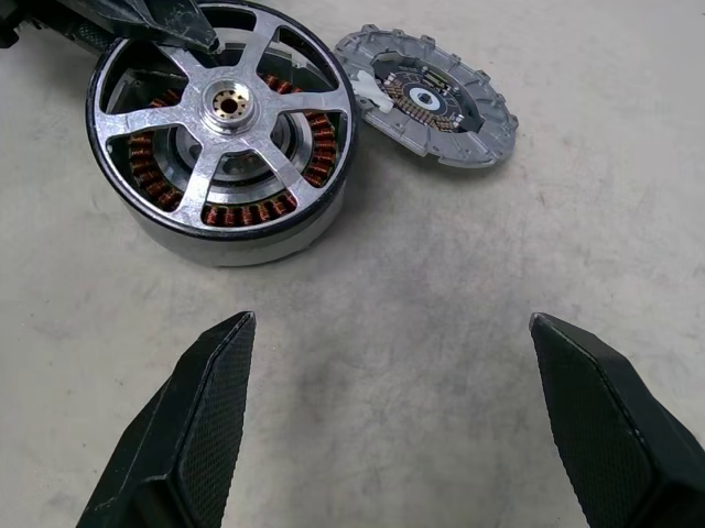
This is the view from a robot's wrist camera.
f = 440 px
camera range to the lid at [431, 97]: 0.200 m
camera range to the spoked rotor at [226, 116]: 0.139 m
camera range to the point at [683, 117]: 0.243 m
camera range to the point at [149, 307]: 0.148 m
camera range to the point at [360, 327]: 0.156 m
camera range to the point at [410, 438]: 0.142 m
